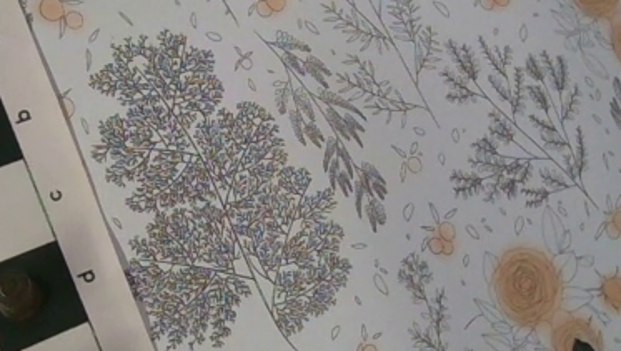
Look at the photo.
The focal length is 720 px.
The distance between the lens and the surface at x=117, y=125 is 31.3 centimeters.
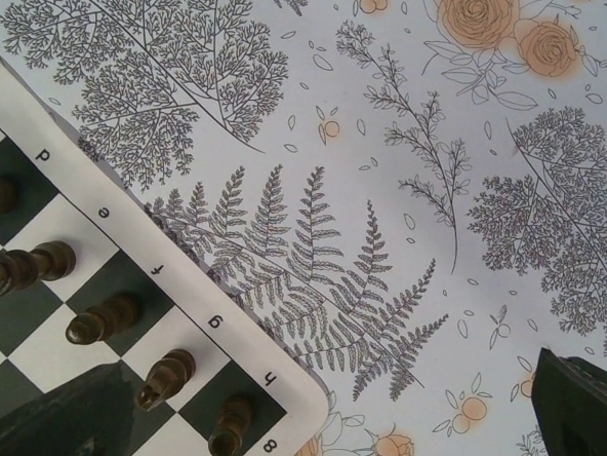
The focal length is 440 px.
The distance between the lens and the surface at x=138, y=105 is 21.3 centimeters.
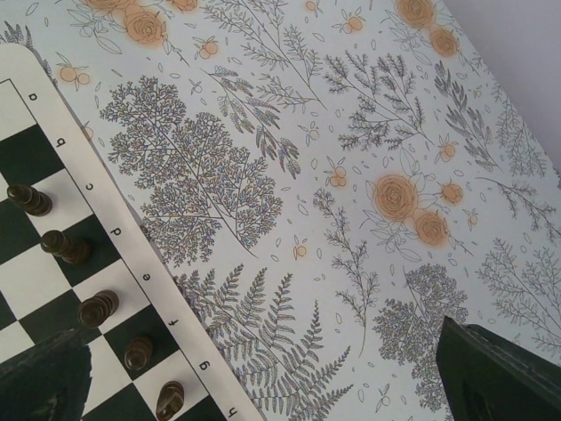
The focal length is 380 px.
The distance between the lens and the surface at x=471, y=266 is 32.9 centimeters.
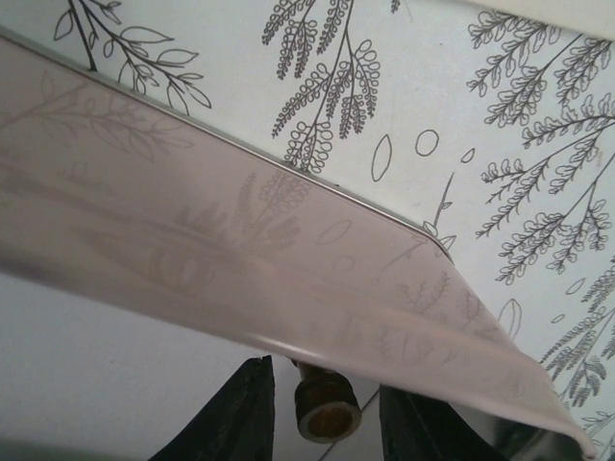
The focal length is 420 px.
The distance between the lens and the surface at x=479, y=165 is 10.2 centimeters.
